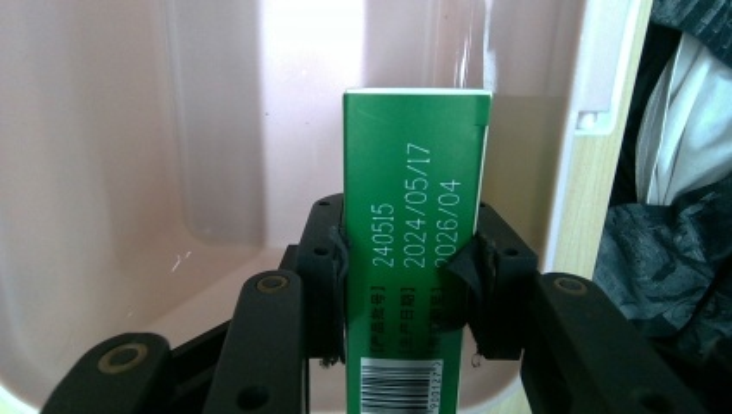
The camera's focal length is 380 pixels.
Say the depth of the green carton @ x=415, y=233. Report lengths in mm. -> 88 mm.
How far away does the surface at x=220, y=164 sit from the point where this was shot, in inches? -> Its depth is about 8.4 in.
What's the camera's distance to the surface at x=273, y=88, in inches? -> Estimated at 8.1 in.
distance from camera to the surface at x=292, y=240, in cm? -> Its depth is about 22.9 cm.
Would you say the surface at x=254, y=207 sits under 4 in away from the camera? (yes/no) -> No
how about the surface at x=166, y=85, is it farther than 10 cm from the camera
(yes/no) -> Yes
